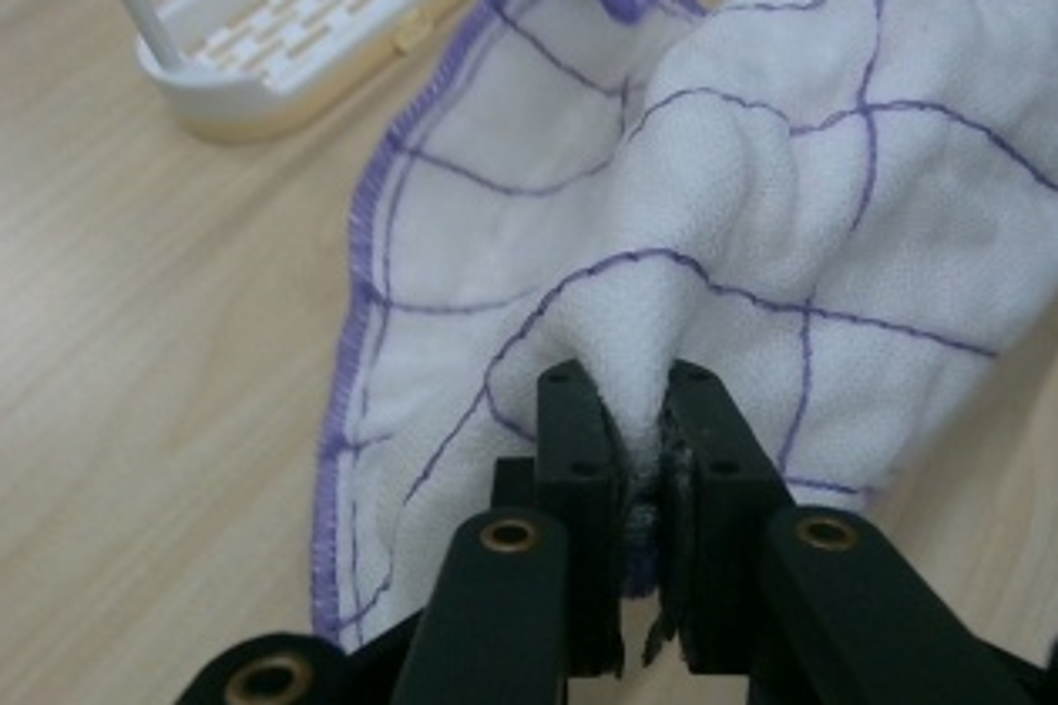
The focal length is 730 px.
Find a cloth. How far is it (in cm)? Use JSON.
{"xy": [774, 189], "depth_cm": 12.6}
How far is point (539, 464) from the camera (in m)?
0.079
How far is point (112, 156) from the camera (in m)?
0.262
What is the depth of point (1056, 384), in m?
0.188
